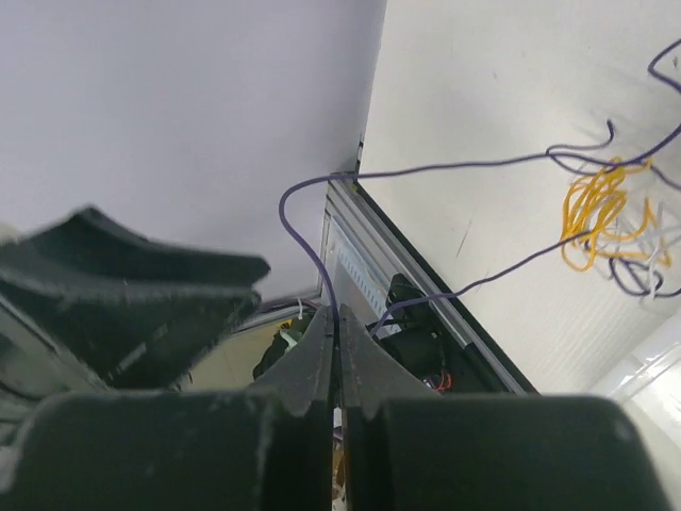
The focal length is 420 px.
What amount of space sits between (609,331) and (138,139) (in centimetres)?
51.2

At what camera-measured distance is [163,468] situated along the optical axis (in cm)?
3.0

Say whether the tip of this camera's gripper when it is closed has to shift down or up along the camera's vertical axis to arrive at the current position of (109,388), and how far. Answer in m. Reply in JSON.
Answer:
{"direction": "down", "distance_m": 0.045}

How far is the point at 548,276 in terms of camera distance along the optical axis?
33.8 cm

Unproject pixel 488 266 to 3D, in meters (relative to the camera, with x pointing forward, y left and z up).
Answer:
(0.397, -0.141, -0.005)

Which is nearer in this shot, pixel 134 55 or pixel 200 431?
pixel 200 431

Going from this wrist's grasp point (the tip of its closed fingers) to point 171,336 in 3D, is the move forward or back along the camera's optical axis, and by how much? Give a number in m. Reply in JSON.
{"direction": "forward", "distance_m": 0.055}

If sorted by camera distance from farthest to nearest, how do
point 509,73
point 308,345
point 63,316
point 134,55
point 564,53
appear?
point 134,55 → point 509,73 → point 564,53 → point 63,316 → point 308,345

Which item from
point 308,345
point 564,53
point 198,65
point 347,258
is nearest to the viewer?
point 308,345

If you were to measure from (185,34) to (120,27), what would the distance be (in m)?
0.062

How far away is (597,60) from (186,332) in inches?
11.65

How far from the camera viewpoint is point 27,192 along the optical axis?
468 mm

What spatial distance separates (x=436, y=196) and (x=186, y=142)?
315 mm

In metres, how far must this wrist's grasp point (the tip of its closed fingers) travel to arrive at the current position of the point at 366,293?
0.499

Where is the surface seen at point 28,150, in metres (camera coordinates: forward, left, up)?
(0.440, 0.336, 0.118)

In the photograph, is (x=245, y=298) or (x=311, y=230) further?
(x=311, y=230)

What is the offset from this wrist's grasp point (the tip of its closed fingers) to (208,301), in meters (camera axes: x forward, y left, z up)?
(0.055, 0.065, -0.002)

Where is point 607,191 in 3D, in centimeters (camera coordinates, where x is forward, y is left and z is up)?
(27.7, -17.9, 4.7)

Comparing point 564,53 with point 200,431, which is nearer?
point 200,431

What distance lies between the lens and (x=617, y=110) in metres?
0.259

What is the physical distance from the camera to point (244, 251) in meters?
0.695

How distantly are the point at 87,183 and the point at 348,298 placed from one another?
0.420m

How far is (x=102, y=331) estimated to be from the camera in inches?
7.61

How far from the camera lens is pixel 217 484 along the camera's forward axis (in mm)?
29

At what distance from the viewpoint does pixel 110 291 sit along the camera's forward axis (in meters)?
0.192

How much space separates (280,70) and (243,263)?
34.4 centimetres

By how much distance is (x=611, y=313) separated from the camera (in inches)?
11.66
